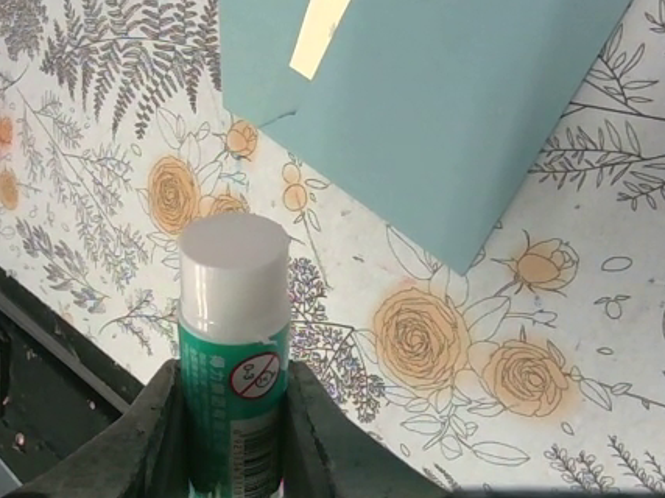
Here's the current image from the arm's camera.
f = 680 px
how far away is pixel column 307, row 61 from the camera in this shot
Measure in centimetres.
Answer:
roughly 26.9 centimetres
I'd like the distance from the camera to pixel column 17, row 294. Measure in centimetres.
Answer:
roughly 45.2 centimetres
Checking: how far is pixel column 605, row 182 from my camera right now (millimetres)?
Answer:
roughly 213 millimetres
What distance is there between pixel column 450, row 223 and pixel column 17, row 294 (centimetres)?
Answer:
roughly 33.9 centimetres
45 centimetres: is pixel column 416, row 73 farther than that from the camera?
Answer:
no
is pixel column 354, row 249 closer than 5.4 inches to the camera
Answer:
no
